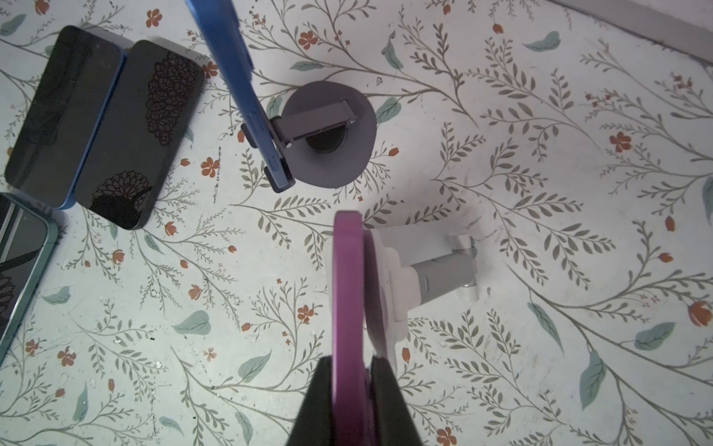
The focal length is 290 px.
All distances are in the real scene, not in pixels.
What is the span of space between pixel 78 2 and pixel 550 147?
1.433ft

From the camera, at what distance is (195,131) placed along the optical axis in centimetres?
24.5

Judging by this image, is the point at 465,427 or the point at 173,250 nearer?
the point at 465,427

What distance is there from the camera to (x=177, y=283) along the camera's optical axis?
0.244 metres

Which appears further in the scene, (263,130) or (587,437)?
(587,437)

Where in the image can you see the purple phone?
(349, 281)

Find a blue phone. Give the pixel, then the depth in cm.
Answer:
(232,60), 8.1 cm

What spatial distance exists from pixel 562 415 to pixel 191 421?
29.0 centimetres

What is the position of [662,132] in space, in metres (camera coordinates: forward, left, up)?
(0.213, -0.230, 0.064)

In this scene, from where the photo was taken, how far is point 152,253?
0.809 ft

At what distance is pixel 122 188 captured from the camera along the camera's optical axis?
0.242 m

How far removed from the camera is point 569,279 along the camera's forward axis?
0.714ft

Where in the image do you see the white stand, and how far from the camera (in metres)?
(426, 268), 0.167 metres

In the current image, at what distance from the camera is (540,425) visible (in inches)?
8.59

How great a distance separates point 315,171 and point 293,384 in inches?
6.41

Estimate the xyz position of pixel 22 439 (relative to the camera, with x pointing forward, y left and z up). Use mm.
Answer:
(254, 292, -176)

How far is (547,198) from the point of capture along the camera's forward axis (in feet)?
0.721

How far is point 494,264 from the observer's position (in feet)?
0.730

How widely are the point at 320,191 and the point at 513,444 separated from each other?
232 millimetres

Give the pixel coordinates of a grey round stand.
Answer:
[333, 140]
